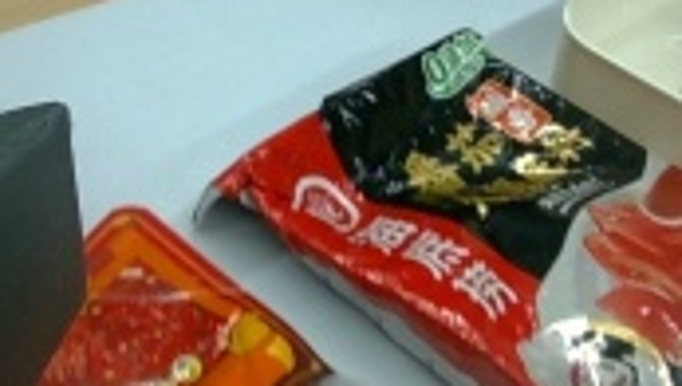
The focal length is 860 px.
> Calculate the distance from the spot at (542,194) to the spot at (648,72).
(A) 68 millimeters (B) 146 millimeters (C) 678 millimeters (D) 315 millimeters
(B)
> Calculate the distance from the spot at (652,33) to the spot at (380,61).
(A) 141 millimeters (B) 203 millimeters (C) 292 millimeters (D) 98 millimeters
(A)
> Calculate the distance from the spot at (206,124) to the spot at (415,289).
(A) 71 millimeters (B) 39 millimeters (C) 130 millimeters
(C)
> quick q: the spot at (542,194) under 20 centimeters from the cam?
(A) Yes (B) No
(B)
